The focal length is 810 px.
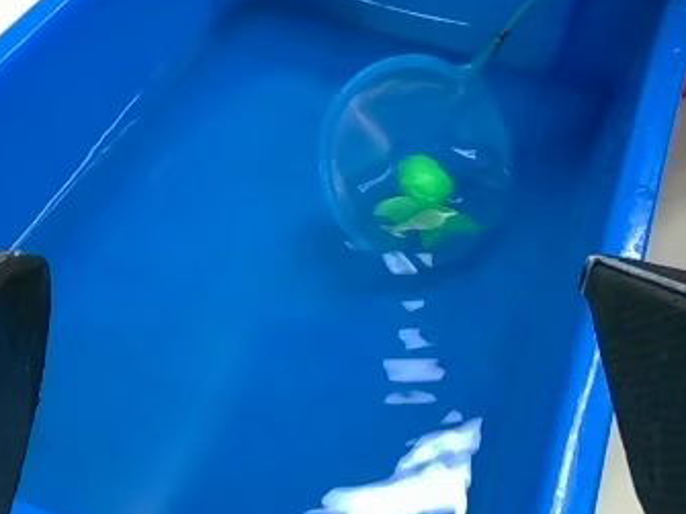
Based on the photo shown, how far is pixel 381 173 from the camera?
29.7cm

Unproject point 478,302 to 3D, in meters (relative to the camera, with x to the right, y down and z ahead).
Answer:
(0.043, 0.015, 0.265)

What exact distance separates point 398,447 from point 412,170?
0.102 metres

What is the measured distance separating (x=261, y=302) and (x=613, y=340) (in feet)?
0.583

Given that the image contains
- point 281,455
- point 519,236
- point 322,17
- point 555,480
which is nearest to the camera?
point 555,480

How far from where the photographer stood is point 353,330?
256mm

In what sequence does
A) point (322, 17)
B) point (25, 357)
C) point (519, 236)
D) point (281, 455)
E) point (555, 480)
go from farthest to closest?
point (322, 17) > point (519, 236) > point (281, 455) > point (555, 480) > point (25, 357)

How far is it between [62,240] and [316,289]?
0.090 meters

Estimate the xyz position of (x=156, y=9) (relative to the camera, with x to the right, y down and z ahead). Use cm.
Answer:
(-7.1, -9.4, 30.3)

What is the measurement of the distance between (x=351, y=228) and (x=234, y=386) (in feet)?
0.240

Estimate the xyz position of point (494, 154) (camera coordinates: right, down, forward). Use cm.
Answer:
(5.6, -3.8, 30.7)

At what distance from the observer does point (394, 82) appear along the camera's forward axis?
0.319 metres

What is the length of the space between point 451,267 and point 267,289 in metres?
0.063

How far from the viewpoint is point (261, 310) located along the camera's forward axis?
260 mm

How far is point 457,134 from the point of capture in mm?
311

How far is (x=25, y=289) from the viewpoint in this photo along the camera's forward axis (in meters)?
0.083

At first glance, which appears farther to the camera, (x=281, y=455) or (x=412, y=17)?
(x=412, y=17)

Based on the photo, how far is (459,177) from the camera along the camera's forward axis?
29.9cm

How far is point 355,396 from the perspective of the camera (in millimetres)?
242

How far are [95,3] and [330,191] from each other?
0.102 m

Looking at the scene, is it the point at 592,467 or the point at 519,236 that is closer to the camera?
the point at 592,467

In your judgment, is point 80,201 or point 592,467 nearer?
point 592,467

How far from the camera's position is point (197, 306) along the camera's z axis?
0.857 feet
